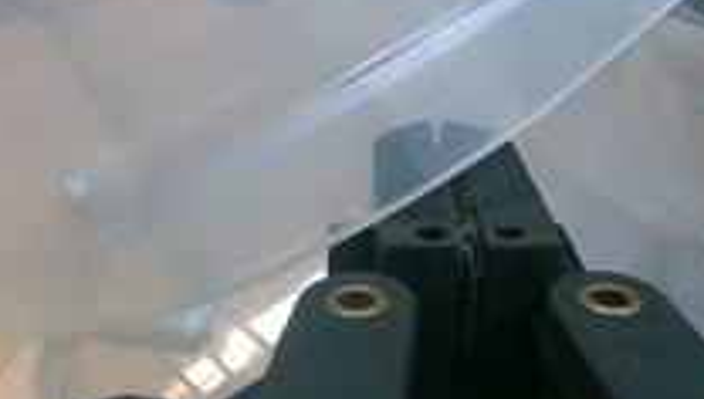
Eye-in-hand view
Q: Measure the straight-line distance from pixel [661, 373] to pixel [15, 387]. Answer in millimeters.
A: 310 mm
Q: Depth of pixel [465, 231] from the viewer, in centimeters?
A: 9.4 cm
